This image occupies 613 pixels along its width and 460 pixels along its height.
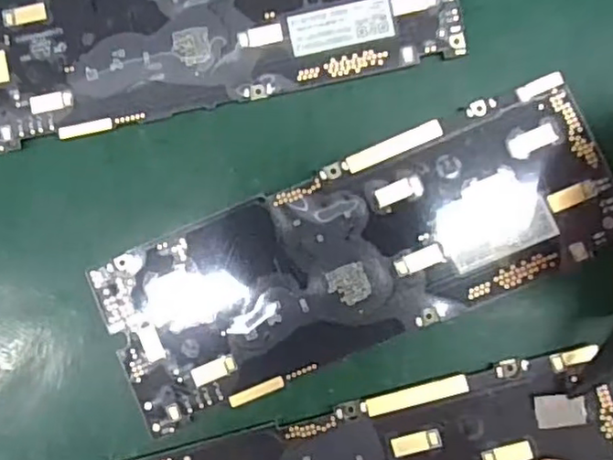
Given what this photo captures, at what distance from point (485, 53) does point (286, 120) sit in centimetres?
5.2

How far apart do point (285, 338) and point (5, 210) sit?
0.081 meters

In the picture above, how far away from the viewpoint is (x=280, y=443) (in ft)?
0.500

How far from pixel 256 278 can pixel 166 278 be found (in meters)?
0.022

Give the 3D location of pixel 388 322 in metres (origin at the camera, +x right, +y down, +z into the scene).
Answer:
(0.019, 0.022, 0.155)

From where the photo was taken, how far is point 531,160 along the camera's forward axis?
0.158m

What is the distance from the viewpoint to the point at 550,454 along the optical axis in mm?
156

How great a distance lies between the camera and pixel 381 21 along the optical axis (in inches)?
6.18

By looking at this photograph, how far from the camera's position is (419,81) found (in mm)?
159

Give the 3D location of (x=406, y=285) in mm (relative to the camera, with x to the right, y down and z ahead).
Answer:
(23, 13, 156)

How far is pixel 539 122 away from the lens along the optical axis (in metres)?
0.159

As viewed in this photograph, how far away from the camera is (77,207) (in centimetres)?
15.5

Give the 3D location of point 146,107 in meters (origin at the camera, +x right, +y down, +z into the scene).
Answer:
(-0.041, -0.032, 0.153)

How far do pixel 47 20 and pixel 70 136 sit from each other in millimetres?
31

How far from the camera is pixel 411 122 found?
6.22 inches

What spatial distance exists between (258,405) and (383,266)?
0.046 meters

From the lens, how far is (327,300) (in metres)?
0.154

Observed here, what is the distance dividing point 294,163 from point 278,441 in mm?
68
